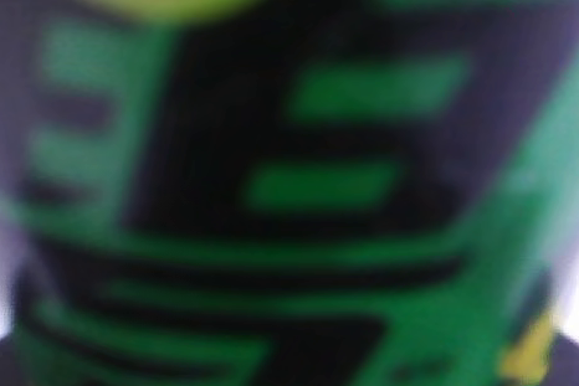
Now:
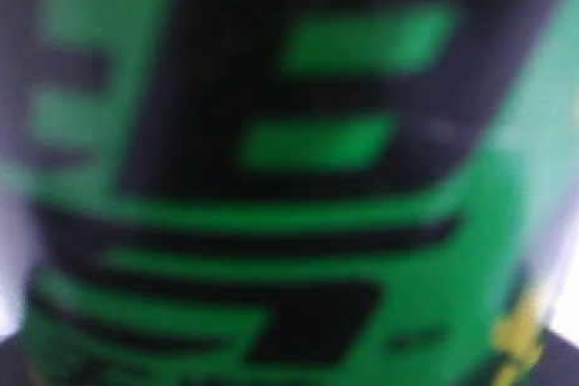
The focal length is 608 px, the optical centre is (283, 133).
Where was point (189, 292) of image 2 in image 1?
moved
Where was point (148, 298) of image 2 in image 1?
on the gripper
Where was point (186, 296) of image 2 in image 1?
moved
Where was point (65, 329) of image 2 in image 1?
on the gripper
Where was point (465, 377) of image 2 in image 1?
on the gripper
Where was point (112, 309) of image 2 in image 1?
on the gripper
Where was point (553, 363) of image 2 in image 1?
on the gripper
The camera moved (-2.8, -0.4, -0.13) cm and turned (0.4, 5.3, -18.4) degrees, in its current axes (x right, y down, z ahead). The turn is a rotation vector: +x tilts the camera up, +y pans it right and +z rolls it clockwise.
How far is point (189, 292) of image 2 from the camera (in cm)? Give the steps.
In image 1: it moved, so can't triangulate
Depth by eye: about 5.7 cm
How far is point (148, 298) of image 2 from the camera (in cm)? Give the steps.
In image 1: it moves with the camera, so can't triangulate
Depth by eye: about 5.8 cm
